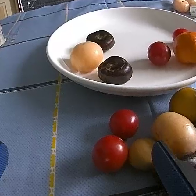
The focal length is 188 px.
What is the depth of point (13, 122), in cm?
21.3
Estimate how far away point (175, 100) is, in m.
0.16
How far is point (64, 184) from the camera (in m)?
0.15
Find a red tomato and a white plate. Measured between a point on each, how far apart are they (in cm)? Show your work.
Red tomato: at (110, 152), depth ~ 13.8 cm
White plate: at (128, 90), depth ~ 17.4 cm
Offset across the image ~ 5.3 cm
Depth offset = 17.4 - 13.8 = 3.6 cm
Total distance = sqrt(offset across the image**2 + depth offset**2) = sqrt(5.3**2 + 3.6**2) = 6.4 cm
